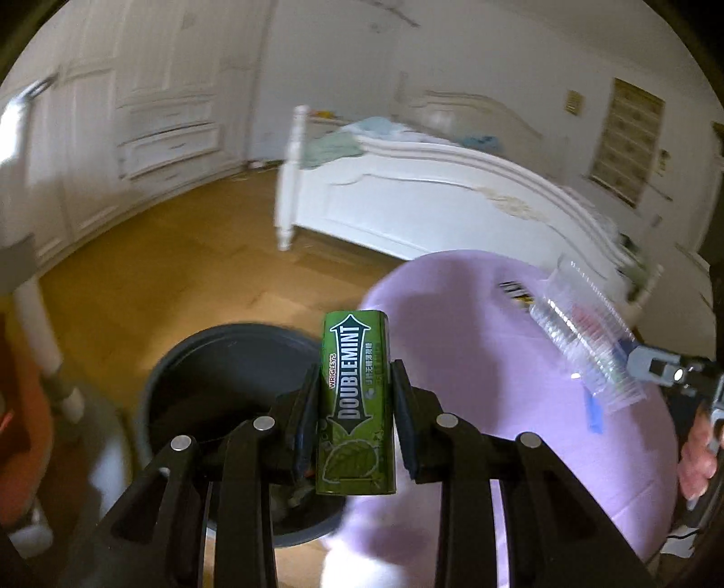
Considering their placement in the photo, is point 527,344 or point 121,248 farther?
point 121,248

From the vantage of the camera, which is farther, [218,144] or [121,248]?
[218,144]

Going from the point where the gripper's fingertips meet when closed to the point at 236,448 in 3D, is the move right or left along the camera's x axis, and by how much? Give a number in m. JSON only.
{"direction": "left", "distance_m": 0.032}

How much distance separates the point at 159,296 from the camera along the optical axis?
0.914m

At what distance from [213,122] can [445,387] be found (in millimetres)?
2355

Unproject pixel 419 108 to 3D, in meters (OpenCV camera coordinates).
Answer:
(0.669, -2.017, 2.330)

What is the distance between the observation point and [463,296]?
309 mm

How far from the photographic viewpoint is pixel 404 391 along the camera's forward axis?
9.4 centimetres

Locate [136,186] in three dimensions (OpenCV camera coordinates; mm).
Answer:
(-1403, -748, 1264)

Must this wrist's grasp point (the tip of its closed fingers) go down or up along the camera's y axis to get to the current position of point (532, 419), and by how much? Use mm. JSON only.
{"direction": "down", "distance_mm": 69}

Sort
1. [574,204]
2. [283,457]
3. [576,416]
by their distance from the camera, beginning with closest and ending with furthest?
[283,457] → [576,416] → [574,204]

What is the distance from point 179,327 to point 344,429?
95.7 cm

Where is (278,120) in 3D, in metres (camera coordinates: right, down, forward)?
(-0.730, -1.747, 2.194)

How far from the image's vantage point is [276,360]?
37.6 centimetres

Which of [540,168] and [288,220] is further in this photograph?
[540,168]

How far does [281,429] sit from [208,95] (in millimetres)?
2327

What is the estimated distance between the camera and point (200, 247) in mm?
1220

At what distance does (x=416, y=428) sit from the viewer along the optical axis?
0.253ft

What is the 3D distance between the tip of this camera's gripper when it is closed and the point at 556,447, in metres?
0.202

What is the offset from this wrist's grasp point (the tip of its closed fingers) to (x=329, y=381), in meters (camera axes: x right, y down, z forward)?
(-0.010, -0.004, -0.026)

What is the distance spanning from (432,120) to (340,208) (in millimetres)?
2090

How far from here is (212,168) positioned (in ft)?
6.219

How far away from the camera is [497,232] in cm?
100.2

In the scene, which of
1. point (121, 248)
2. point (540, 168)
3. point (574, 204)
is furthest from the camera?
point (540, 168)

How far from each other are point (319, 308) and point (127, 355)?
74.0cm

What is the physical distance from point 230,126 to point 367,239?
173.7 cm

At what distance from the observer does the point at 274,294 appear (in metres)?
1.074
